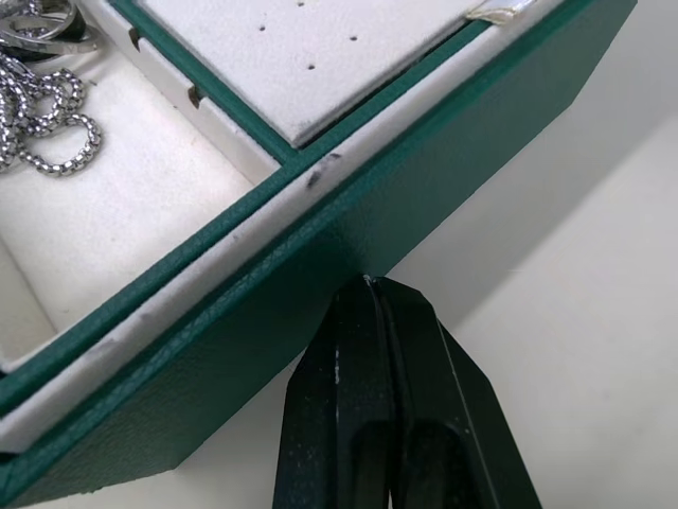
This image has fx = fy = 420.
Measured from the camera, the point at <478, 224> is 0.117 m away.
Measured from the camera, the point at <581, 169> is 0.121 m away.
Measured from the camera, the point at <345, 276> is 0.089 m away.
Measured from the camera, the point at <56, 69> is 0.145 m away.
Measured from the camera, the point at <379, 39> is 0.078 m away.
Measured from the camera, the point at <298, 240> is 0.064 m away.
